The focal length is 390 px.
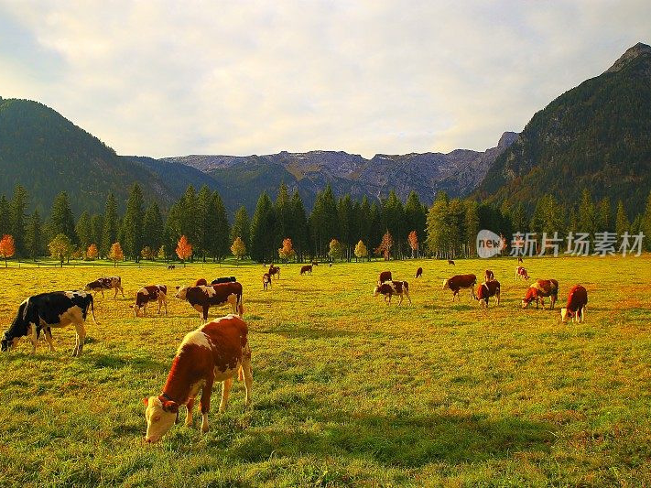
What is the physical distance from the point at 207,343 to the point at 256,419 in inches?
75.7

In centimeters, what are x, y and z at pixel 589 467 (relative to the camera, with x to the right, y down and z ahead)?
(420, 357, 629)

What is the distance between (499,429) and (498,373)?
404 cm

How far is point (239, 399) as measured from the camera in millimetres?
9003

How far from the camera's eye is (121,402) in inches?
346

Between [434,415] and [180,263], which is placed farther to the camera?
[180,263]

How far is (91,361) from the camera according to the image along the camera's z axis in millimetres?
11937

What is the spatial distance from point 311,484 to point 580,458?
4.50m

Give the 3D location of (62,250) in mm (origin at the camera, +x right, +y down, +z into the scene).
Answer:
(-48196, 1273, 69199)

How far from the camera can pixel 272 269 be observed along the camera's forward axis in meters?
42.6

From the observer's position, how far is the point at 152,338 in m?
15.3

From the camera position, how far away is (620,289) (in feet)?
97.9

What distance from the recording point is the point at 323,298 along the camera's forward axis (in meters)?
27.3

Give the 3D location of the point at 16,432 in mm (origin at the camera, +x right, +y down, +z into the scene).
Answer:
(-5962, 3642, 7236)

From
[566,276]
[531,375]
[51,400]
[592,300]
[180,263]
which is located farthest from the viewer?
[180,263]

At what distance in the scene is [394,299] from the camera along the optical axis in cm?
2614

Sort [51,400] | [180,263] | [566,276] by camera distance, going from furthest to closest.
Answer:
1. [180,263]
2. [566,276]
3. [51,400]

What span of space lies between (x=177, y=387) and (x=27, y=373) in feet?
22.3

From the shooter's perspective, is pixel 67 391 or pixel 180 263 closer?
pixel 67 391

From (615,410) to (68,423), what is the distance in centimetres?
1152

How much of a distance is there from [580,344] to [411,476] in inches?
458

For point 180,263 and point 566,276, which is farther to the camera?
point 180,263

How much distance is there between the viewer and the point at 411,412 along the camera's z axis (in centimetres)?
852
